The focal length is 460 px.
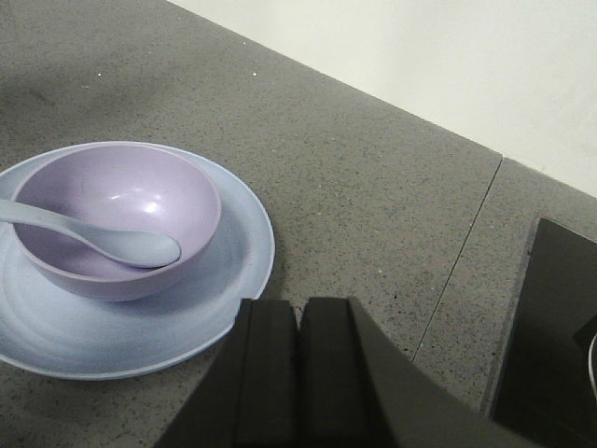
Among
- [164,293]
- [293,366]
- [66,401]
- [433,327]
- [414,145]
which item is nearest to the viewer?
[293,366]

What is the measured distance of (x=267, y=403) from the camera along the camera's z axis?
78mm

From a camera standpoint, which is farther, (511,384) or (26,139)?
(26,139)

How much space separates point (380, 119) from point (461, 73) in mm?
112

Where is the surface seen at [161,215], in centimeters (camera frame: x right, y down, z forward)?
(-11.6, 0.4, 38.7)

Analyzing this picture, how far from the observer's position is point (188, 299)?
337 millimetres

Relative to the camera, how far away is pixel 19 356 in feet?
0.878

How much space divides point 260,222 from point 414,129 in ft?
1.024

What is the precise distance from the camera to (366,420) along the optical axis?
77mm

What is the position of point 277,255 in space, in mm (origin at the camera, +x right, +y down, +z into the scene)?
(-20, 39, 395)

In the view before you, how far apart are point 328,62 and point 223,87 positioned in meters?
0.168

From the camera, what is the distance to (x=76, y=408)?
274 millimetres

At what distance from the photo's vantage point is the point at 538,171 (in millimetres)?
595

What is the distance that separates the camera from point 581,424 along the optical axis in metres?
0.332

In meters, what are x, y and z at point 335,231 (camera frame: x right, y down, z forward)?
(0.032, 0.020, 0.432)

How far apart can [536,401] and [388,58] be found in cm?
44.4

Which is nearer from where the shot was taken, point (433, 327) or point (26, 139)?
point (433, 327)

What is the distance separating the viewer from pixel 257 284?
13.11 inches

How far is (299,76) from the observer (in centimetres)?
65.6

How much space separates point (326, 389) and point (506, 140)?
586 millimetres

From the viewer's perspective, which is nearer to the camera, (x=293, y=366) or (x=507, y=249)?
(x=293, y=366)

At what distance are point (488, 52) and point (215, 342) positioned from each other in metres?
0.467

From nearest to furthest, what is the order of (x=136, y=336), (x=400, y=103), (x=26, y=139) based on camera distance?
(x=136, y=336), (x=26, y=139), (x=400, y=103)
